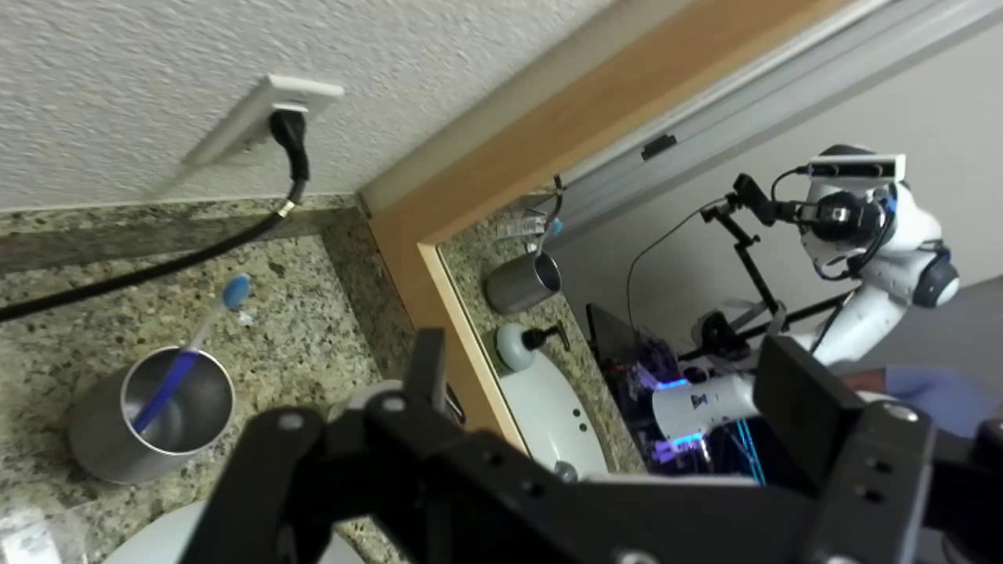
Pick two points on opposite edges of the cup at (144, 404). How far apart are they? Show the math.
Actual size ≈ 7.7 cm
Edges: (124, 368), (179, 465)
Apparent size = sqrt((179 - 124)^2 + (465 - 368)^2) = 112 px
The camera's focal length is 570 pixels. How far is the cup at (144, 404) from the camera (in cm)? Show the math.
Distance from the camera = focal length * actual size / apparent size = 570 * 7.7 / 112 = 39.2 cm
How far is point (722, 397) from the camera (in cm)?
140.9
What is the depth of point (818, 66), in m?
1.778
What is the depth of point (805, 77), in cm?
179.8
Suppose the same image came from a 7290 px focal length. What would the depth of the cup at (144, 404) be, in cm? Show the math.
Distance from the camera = focal length * actual size / apparent size = 7290 * 7.7 / 112 = 501.2 cm
